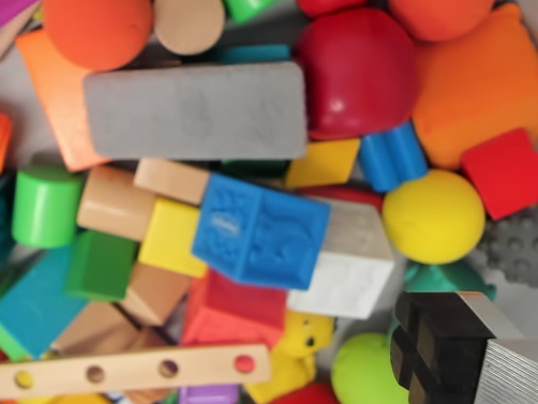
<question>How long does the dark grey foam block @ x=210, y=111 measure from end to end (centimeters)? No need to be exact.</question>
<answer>Looks like 13 cm.</answer>
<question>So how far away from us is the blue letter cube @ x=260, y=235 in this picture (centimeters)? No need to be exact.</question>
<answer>About 30 cm.</answer>
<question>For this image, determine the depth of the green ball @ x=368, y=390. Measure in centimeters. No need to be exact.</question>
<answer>The green ball @ x=368, y=390 sits about 37 cm away.</answer>
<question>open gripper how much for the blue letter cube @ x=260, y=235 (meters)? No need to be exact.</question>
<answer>Looks like 0.05 m.</answer>
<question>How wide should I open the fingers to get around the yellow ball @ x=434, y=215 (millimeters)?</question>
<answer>Around 60 mm across.</answer>
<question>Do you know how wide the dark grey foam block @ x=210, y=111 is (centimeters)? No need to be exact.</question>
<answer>Roughly 5 cm.</answer>
